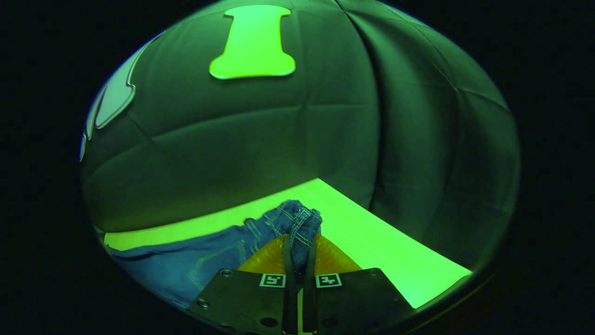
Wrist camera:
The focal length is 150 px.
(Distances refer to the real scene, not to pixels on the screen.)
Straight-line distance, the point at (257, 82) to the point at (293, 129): 15.6cm.
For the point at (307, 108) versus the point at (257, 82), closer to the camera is the point at (257, 82).
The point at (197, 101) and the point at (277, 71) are 18.9cm apart.
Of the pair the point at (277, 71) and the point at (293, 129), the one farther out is the point at (293, 129).
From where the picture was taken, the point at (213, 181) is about 31.6cm away.
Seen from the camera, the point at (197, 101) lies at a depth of 22.5cm.
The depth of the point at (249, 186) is 37.3cm.
